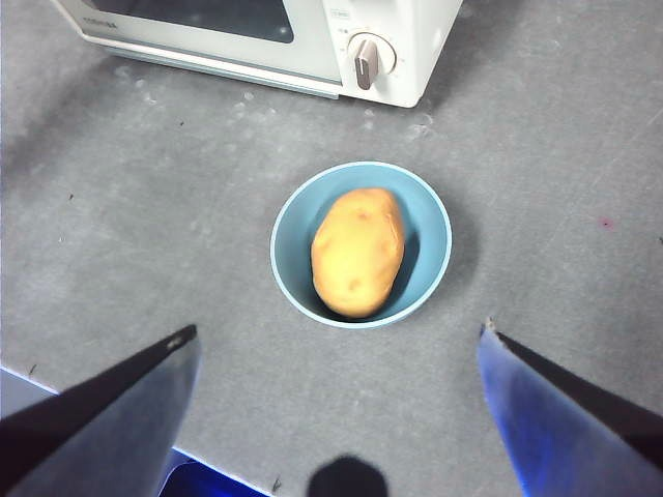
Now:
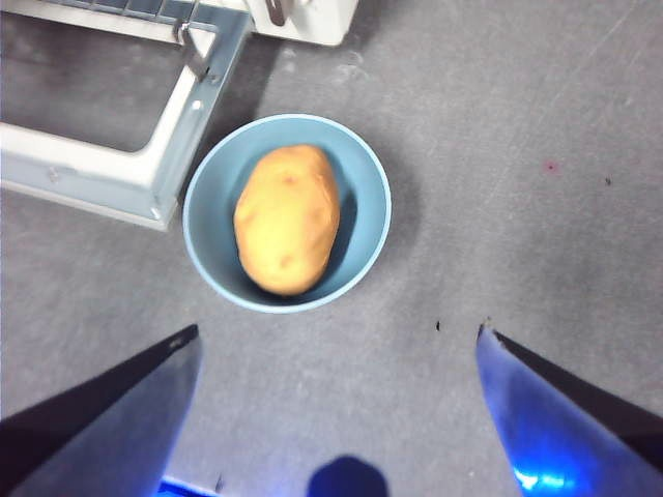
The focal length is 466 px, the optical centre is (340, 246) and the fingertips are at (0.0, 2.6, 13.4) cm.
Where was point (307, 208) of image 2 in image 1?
[376, 240]
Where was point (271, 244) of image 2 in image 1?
[343, 269]
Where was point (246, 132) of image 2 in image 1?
[327, 175]
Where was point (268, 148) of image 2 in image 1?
[346, 189]
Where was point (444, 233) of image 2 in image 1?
[500, 276]
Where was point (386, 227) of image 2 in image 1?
[445, 264]
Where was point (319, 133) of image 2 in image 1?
[391, 178]
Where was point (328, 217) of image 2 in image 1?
[394, 251]
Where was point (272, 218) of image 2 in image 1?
[345, 247]
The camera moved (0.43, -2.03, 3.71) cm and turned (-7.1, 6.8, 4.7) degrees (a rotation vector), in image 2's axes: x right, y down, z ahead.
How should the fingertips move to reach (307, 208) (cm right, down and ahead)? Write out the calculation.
In image 1: (376, 240)
Lens distortion: small
With the camera's turn undone = (376, 240) rotated by (7.1, -6.8, -4.7) degrees = (318, 181)
Parallax in y = 181 - 208 = -27 px
Pixels from centre = 181 - 246 = -65 px
Depth = (focal length * move down - pixels from centre * move ahead) / parallax = (466 * (-2.03) - (-65) * 3.71) / (-27) = (-945.98 - (-241.15)) / (-27) = -704.83 / (-27) = 26.1 cm
Right of the camera = (x - centre x) * depth / focal length = (307 - 340) * 26.1 / 466 = -1.8 cm
Down from the camera = (y - centre y) * depth / focal length = (208 - 246) * 26.1 / 466 = -2.1 cm
Offset = (right, down, depth) - fingertips = (-1.8, -2.1, 26.1) - (0.0, 2.6, 13.4) = (-1.8, -4.7, 12.7) cm
Between the fingers? no
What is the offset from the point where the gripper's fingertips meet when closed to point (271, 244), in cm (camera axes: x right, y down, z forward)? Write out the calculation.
In image 1: (343, 269)
Lens distortion: small
With the camera's turn undone = (343, 269) rotated by (7.1, -6.8, -4.7) degrees = (287, 213)
Parallax in y = 213 - 244 = -31 px
Pixels from centre = 213 - 246 = -33 px
Depth = (focal length * move down - pixels from centre * move ahead) / parallax = (466 * (-2.03) - (-33) * 3.71) / (-31) = (-945.98 - (-122.43)) / (-31) = -823.55 / (-31) = 26.6 cm
Right of the camera = (x - centre x) * depth / focal length = (271 - 340) * 26.6 / 466 = -3.9 cm
Down from the camera = (y - centre y) * depth / focal length = (244 - 246) * 26.6 / 466 = -0.1 cm
Offset = (right, down, depth) - fingertips = (-3.9, -0.1, 26.6) - (0.0, 2.6, 13.4) = (-3.9, -2.7, 13.2) cm
Between the fingers? no
